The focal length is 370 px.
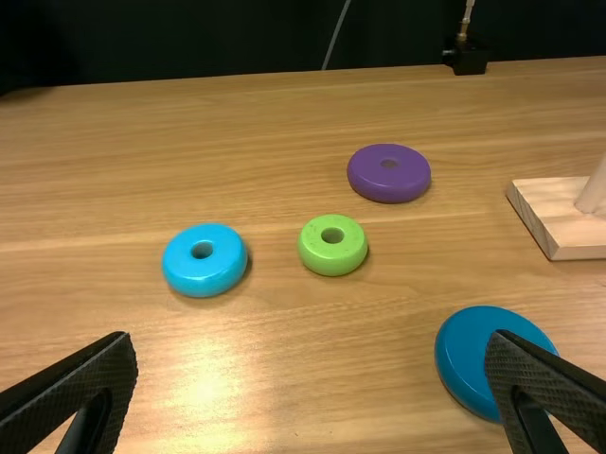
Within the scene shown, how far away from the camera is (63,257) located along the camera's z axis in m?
0.293

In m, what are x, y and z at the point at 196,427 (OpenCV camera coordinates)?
(-0.059, 0.109, 0.197)

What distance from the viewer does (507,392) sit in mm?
73

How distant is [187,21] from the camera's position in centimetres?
52.8

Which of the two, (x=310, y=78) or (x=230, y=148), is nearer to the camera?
(x=230, y=148)

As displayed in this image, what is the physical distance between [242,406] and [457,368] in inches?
4.68

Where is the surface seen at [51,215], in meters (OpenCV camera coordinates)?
(-0.231, -0.009, 0.333)

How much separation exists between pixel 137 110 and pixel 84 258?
0.270 meters

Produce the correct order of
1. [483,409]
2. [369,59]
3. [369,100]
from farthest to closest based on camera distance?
[369,59] → [369,100] → [483,409]

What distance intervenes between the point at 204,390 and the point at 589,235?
285mm

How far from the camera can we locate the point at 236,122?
1.496 feet

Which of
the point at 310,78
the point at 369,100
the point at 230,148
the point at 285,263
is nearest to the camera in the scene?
the point at 285,263

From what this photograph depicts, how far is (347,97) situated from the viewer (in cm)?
49.8

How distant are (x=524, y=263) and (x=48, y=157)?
0.479m

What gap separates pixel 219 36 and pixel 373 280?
0.458 meters

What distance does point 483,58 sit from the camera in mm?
534

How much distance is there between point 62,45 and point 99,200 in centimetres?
34.3

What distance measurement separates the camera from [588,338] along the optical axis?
0.229 meters

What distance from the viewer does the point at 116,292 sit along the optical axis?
0.874ft

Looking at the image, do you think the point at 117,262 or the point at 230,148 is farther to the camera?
the point at 230,148

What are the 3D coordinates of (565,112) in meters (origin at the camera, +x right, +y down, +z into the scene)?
(0.321, -0.140, 0.453)

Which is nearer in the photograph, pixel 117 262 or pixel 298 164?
pixel 117 262

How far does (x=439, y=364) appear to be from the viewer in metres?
0.207
